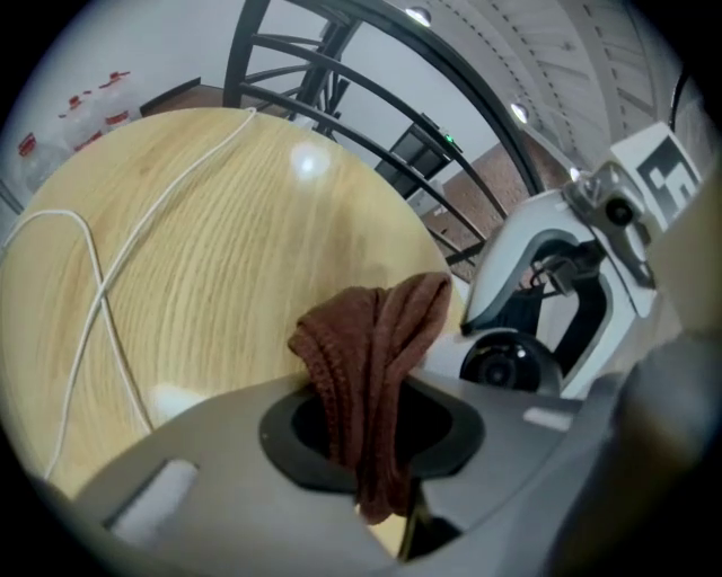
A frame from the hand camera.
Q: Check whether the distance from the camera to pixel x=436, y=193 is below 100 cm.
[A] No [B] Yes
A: B
